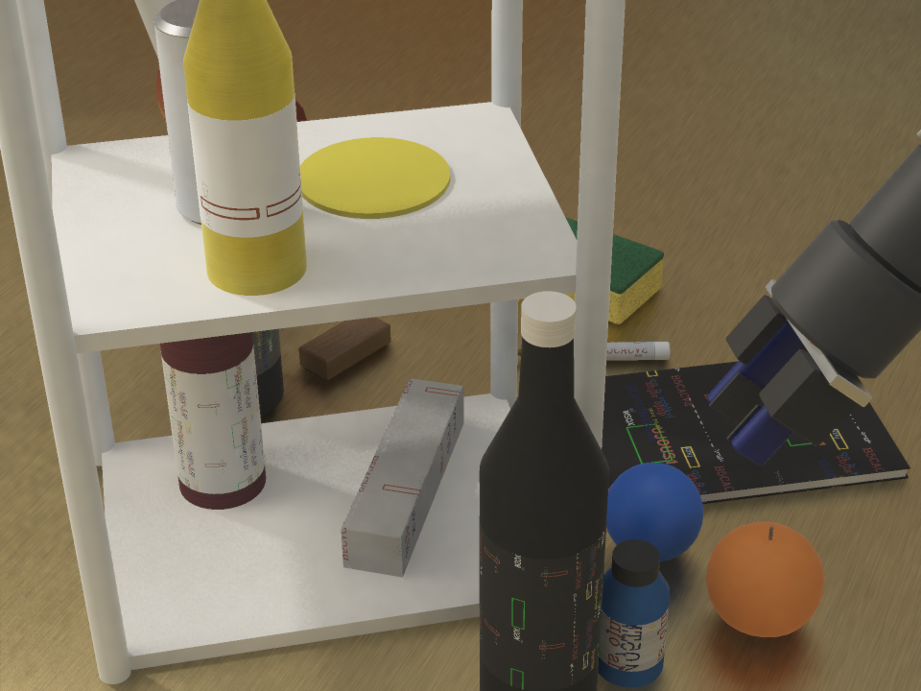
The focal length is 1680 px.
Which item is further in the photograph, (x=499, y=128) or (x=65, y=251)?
(x=499, y=128)

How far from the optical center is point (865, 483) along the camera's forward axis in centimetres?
126.0

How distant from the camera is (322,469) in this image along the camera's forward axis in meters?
1.259

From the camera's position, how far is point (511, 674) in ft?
3.400

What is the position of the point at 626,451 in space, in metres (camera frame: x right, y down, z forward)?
(0.126, 0.080, 1.277)

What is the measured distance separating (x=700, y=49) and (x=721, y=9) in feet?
0.372

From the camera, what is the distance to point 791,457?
4.167 feet

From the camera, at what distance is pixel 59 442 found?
98.6cm

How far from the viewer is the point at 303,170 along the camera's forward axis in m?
1.100

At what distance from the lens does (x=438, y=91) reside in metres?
1.792

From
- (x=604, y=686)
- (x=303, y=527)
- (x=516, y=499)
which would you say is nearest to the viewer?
(x=516, y=499)

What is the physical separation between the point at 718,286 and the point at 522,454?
57.4 cm

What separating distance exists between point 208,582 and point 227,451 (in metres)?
0.094

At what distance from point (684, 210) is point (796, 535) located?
53.6cm

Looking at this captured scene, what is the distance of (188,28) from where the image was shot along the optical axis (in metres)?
0.974

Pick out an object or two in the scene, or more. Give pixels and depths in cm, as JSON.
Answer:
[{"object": "bottle", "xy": [215, 419], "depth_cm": 117.5}]

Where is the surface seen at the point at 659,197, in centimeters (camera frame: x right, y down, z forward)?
(19.0, -14.2, 160.7)
